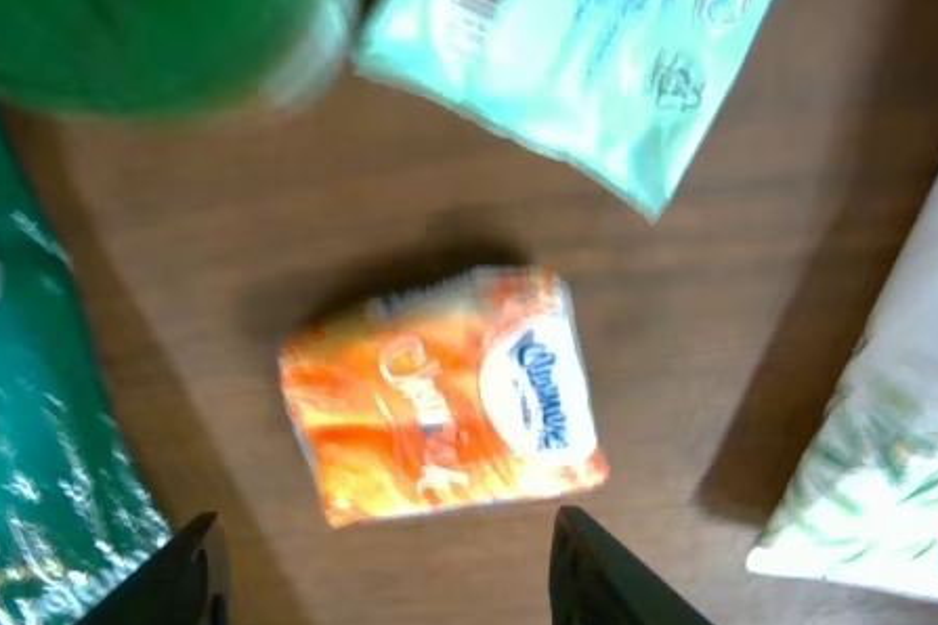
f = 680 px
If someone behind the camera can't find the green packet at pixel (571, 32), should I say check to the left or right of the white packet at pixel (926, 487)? left
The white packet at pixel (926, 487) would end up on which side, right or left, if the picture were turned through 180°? left
